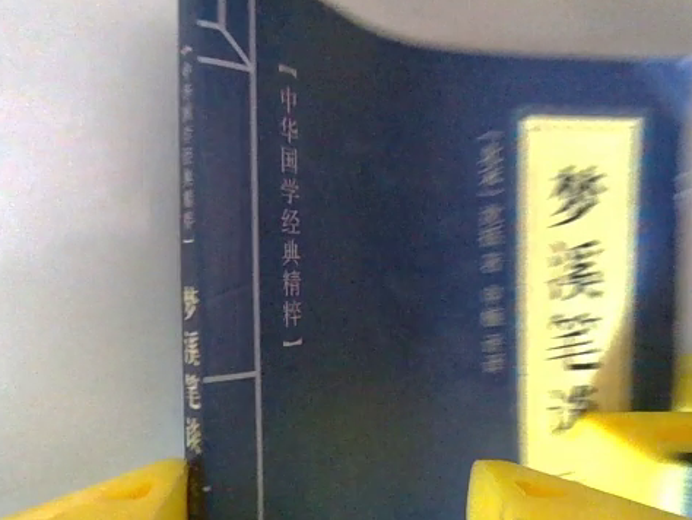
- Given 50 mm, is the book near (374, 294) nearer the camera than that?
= no
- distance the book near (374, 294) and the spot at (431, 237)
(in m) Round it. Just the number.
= 0.02
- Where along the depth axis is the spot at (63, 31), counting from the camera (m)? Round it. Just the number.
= 0.11
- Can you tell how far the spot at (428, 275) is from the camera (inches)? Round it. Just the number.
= 5
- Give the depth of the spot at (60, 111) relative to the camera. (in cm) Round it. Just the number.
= 11
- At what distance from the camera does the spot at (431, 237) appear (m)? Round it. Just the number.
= 0.13
